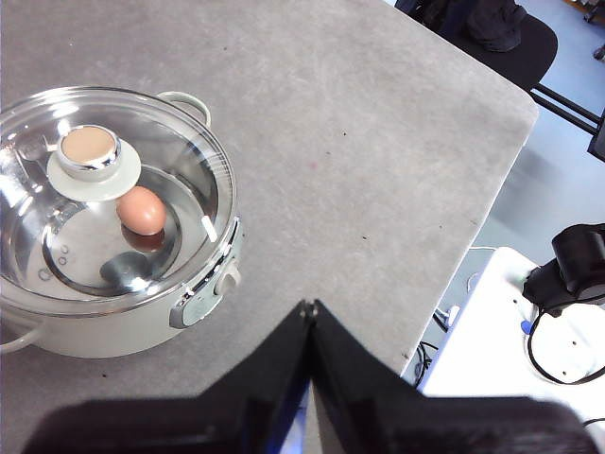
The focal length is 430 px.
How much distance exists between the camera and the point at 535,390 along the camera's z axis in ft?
1.695

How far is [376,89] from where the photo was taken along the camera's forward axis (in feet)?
2.449

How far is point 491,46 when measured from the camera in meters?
1.496

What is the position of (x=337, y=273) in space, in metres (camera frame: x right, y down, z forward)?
(0.035, 0.059, 0.549)

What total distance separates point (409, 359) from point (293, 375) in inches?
17.83

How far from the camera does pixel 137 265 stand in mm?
471

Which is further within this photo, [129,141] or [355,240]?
[355,240]

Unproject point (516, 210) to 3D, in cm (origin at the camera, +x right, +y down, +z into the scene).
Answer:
(86.1, -7.1, 179.4)

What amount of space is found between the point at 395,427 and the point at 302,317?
64 millimetres

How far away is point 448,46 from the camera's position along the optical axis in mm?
860

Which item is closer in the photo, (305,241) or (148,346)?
(148,346)

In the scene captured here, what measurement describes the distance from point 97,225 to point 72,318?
190mm

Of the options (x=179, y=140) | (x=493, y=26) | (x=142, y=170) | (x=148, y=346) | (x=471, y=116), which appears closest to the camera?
(x=148, y=346)

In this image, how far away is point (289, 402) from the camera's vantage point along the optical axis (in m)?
0.092

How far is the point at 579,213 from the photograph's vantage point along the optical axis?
6.121ft

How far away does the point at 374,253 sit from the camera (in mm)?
577

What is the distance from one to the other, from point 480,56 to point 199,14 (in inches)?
42.62

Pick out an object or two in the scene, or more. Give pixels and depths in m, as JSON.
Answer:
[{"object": "white stand", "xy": [511, 360], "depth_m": 0.530}, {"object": "pot", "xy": [143, 322], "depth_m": 0.365}, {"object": "chair", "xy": [534, 59], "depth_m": 1.542}, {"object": "brown egg", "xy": [143, 211], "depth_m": 0.437}, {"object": "lid", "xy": [180, 170], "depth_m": 0.480}]
